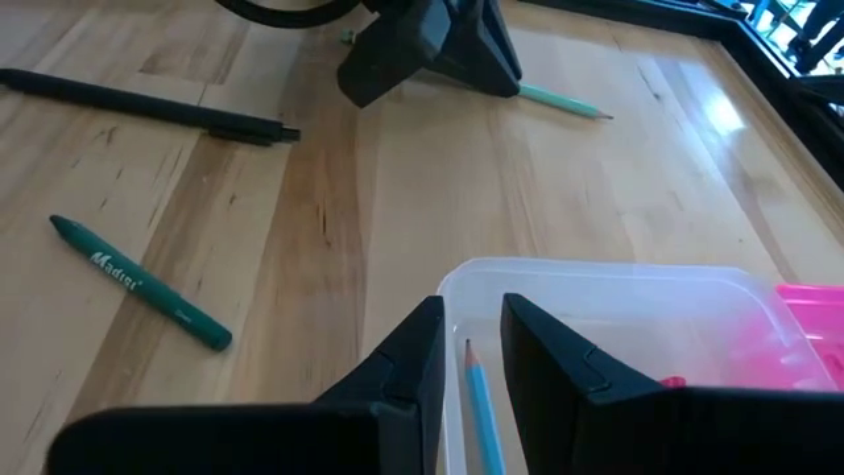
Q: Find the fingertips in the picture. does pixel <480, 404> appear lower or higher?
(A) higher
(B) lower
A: (B) lower
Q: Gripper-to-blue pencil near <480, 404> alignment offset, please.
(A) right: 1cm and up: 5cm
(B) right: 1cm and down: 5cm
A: (B) right: 1cm and down: 5cm
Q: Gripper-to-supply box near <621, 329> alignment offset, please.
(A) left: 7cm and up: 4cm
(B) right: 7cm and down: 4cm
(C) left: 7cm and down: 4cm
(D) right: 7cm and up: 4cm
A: (B) right: 7cm and down: 4cm
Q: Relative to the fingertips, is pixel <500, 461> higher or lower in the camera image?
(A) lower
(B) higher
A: (A) lower
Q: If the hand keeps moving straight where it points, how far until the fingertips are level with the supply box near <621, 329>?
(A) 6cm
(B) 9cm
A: (A) 6cm
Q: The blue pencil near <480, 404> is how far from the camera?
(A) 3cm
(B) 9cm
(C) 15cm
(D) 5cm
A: (C) 15cm
